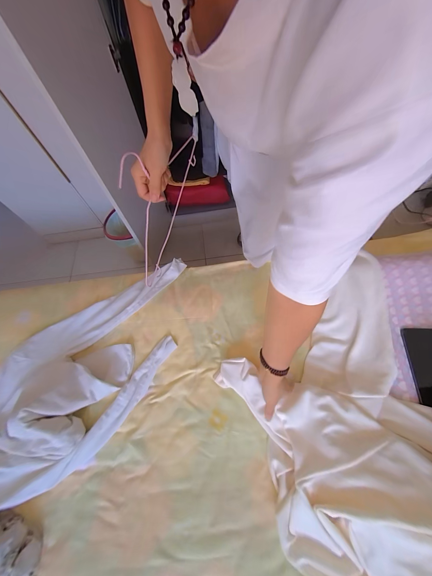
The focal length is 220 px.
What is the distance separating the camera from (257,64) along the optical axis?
145mm

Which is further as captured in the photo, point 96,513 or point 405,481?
point 96,513

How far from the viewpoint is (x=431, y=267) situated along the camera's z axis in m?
0.53

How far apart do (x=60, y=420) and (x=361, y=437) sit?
0.64 m

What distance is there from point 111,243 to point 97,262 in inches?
7.57

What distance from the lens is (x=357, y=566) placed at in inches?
15.06

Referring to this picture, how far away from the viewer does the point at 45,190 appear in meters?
1.20

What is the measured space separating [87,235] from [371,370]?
1.55 m

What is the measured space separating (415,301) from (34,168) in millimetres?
1743

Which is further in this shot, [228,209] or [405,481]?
[228,209]

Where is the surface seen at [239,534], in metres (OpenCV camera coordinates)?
(0.048, 0.494, 0.434)

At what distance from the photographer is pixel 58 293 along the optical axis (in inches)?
27.79

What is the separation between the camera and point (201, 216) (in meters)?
1.25

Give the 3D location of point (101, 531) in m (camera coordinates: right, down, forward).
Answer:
(-0.237, 0.502, 0.446)

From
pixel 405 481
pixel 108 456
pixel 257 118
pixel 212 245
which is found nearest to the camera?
pixel 257 118

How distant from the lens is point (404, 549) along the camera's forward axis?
0.36 meters

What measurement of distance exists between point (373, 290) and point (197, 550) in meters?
0.67

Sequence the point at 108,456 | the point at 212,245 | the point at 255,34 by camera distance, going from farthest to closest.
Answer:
the point at 212,245 > the point at 108,456 > the point at 255,34

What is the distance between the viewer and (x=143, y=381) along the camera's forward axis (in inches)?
22.03

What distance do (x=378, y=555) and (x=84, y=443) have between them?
0.60m

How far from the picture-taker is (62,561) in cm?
42.3

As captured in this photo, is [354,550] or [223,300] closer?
[354,550]

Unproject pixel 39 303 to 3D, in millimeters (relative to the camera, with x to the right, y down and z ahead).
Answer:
(-552, 49, 677)
